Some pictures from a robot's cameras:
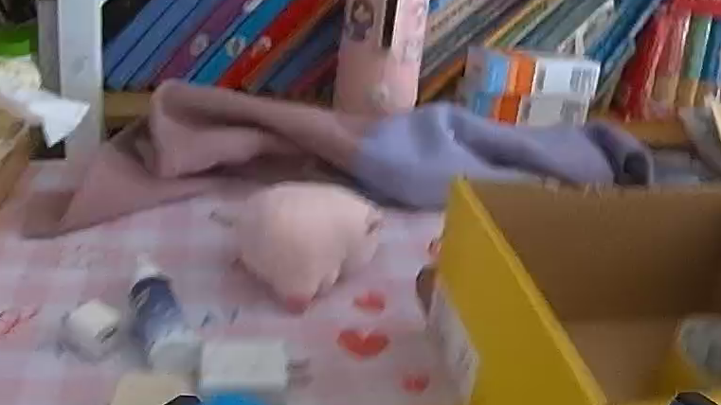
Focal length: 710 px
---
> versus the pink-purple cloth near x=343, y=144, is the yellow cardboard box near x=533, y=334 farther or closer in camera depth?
Closer.
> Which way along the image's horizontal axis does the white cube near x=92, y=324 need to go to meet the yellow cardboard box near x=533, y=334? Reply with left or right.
Right.
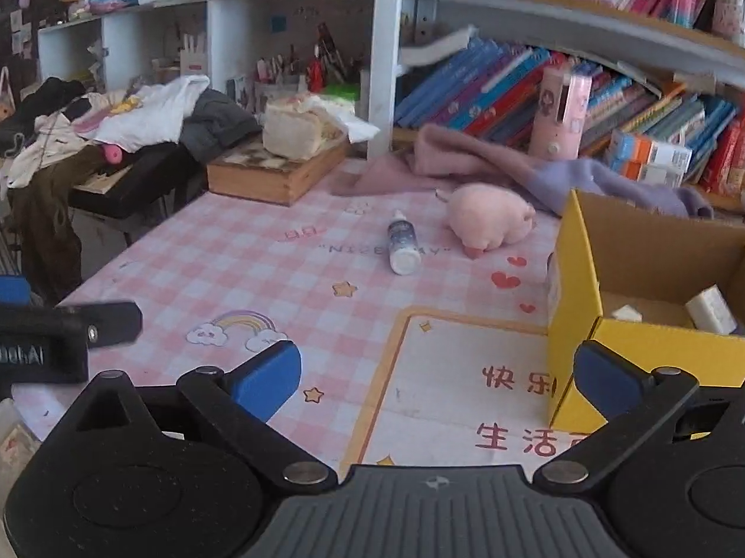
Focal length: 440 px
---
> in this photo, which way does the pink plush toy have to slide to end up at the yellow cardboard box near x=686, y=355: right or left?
Right.
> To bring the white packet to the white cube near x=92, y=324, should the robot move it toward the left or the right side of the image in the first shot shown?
Left.
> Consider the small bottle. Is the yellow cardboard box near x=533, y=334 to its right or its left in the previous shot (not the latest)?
Right.
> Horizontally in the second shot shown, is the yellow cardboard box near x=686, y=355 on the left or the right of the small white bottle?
Right.
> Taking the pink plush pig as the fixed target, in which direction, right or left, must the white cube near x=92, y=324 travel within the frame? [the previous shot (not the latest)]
Right.
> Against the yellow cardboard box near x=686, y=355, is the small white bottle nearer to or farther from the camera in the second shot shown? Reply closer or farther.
Farther.
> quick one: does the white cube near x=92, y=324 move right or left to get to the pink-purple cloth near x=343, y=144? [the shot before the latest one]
Right.
